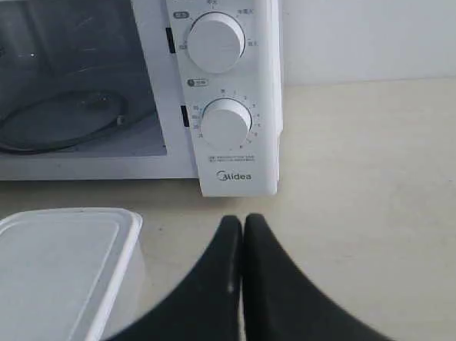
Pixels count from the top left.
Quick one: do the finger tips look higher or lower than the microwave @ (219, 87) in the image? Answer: Lower
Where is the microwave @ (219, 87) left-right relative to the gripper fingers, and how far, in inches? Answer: Left by 0.8 in
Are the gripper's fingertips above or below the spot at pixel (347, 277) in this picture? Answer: Above
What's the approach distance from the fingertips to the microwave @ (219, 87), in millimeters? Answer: Approx. 226 mm
